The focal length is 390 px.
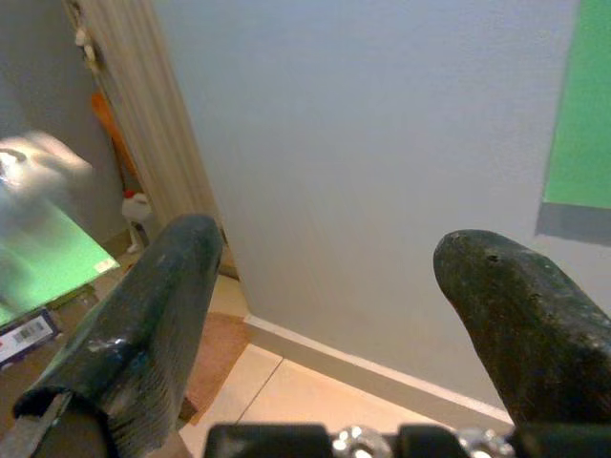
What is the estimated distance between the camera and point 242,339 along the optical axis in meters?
1.015

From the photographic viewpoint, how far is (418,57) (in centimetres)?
42.3

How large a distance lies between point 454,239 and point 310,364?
2.912 ft

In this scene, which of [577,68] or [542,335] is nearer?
[542,335]

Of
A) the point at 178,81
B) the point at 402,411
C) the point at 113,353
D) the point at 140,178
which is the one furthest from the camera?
the point at 140,178

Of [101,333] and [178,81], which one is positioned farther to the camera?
[178,81]

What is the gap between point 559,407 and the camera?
0.061 m

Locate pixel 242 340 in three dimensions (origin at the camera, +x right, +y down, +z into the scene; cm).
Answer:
(-16.7, 30.5, 101.2)

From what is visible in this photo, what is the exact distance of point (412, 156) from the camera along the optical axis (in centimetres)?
49.1

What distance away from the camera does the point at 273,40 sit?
0.513 meters

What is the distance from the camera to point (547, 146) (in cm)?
39.3

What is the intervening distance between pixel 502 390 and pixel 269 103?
55.0cm

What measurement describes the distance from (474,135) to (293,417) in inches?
27.31

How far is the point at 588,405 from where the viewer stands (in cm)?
5.7

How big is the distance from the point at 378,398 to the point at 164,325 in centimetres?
86.7

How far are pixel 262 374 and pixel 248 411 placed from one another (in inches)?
3.64

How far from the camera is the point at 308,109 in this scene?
541 millimetres

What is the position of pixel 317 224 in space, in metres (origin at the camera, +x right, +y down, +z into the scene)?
(0.020, 0.002, 0.663)

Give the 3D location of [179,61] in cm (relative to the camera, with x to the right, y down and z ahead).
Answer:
(-21.0, -26.8, 63.8)

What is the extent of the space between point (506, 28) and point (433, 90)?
0.296 feet

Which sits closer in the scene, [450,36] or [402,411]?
[450,36]

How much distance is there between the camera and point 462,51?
39.5 centimetres

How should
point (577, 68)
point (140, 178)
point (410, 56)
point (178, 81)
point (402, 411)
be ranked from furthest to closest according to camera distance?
point (140, 178), point (402, 411), point (178, 81), point (410, 56), point (577, 68)
